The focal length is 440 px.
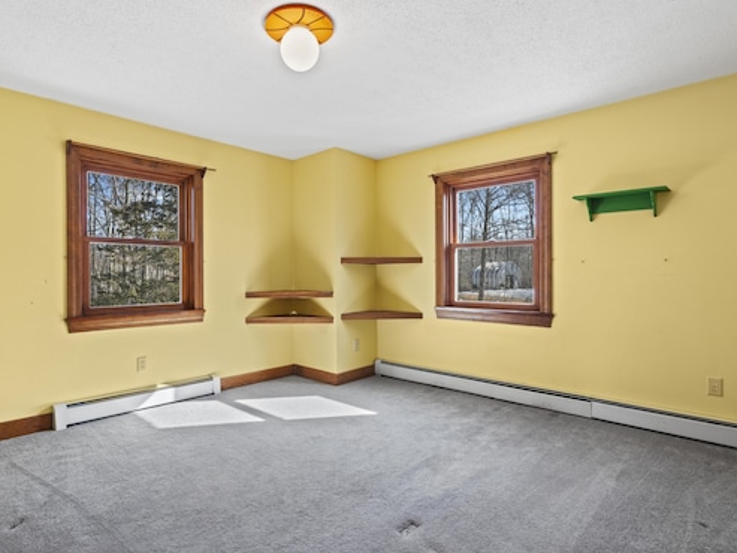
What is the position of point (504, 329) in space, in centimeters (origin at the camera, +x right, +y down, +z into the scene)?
(124, 49, 413)

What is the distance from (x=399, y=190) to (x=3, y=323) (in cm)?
370

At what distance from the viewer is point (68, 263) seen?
10.8 feet

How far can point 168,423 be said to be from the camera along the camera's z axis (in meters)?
3.35

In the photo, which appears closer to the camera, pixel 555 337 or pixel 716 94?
pixel 716 94

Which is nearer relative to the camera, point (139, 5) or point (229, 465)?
point (139, 5)

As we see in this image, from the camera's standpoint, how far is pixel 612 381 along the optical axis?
3545 mm

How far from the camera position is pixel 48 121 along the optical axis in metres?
3.21

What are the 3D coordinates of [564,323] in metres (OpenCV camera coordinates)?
(1.63, 0.39, 3.79)

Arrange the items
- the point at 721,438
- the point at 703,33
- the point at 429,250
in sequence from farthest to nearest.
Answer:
1. the point at 429,250
2. the point at 721,438
3. the point at 703,33

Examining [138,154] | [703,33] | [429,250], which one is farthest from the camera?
[429,250]

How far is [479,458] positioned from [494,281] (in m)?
1.93

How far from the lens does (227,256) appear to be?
439cm

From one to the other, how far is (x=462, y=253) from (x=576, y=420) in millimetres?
1814

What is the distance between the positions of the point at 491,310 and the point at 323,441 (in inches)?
80.9

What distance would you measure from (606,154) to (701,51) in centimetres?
92

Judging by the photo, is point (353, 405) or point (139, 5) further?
point (353, 405)

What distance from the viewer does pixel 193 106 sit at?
11.2 feet

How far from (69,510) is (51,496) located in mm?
221

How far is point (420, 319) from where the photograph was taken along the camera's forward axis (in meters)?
4.71

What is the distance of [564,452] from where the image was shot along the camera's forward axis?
292 cm

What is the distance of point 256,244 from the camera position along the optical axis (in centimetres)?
466

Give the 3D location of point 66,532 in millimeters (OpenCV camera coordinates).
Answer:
(-1356, 1150, 1920)
